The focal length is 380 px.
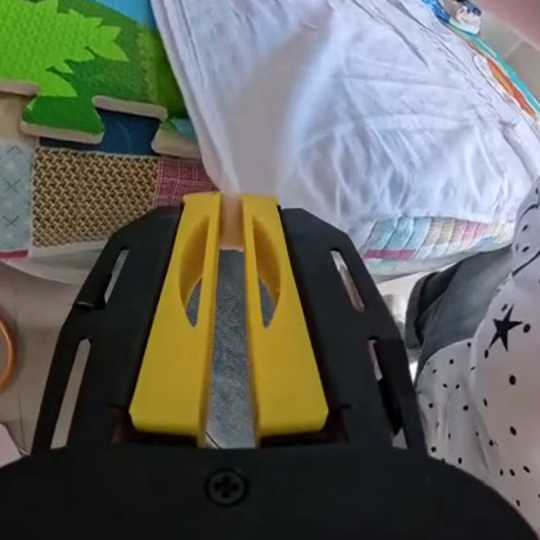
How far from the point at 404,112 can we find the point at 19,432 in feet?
2.782

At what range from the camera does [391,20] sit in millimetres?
588

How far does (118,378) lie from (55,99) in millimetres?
206

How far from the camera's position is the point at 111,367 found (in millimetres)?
71

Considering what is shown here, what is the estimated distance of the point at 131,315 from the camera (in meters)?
0.080

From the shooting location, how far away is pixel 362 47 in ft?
1.448

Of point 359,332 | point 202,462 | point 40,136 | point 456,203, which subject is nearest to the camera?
point 202,462

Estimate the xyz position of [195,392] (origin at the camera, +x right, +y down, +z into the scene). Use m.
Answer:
(-0.014, 0.024, 0.070)

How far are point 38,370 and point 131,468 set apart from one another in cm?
76.3

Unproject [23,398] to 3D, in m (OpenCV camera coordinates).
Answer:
(-0.469, 0.274, 0.623)

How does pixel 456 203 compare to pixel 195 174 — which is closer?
pixel 195 174

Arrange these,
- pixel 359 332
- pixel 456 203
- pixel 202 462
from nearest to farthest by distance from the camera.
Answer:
pixel 202 462 < pixel 359 332 < pixel 456 203

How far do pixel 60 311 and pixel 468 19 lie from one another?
59.13 inches

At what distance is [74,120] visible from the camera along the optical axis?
0.653 feet

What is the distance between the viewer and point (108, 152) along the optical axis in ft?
0.754

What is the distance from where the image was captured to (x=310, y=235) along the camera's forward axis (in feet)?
0.334

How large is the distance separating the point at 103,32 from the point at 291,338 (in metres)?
0.277

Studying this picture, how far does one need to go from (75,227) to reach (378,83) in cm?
38.4

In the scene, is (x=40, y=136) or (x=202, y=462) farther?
(x=40, y=136)

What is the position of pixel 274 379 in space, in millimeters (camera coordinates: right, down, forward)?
(1, 22, 74)

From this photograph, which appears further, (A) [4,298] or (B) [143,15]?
(A) [4,298]

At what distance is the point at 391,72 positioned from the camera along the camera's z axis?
45.4 cm

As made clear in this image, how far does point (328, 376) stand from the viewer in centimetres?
7.5
